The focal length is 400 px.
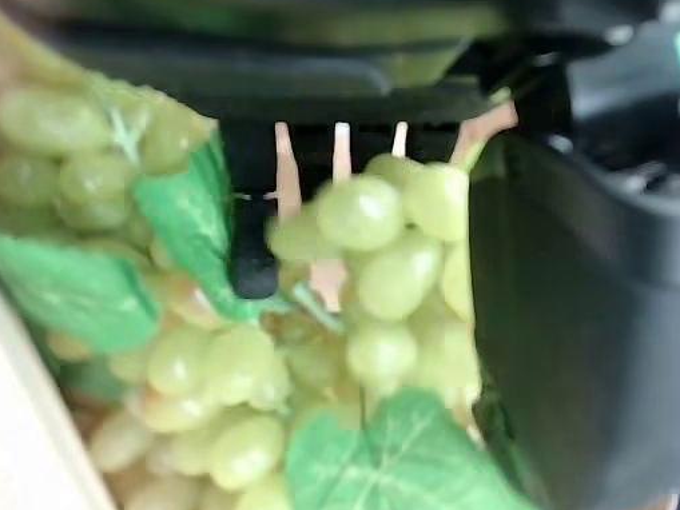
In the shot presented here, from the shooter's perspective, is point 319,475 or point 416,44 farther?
point 319,475

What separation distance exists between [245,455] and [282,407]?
0.02 metres

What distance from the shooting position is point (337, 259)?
0.374 ft

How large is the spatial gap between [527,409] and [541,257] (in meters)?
0.03

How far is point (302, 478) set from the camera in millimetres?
126

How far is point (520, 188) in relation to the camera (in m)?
0.06

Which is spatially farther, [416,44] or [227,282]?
[227,282]

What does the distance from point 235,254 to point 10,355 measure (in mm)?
57

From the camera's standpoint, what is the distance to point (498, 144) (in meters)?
0.06

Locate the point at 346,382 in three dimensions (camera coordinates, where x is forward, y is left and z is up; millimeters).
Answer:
(137, -2, -42)

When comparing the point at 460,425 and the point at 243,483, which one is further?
the point at 243,483

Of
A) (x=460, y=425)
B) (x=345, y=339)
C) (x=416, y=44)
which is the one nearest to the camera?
(x=416, y=44)

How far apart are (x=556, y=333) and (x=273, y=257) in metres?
0.08

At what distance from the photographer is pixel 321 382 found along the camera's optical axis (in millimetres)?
139

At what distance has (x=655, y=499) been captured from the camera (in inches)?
2.66

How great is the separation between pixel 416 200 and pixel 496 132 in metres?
0.04

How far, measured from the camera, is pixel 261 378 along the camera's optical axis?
13.1cm

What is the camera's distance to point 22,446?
98 mm

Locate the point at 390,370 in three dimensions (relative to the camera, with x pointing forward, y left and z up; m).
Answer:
(0.115, -0.014, -0.032)

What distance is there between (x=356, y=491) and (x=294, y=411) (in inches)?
1.29

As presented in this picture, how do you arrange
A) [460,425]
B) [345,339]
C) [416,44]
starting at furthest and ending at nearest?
1. [345,339]
2. [460,425]
3. [416,44]

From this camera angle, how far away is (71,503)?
0.11 m

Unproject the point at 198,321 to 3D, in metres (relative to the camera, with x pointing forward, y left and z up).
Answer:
(0.132, 0.046, -0.021)
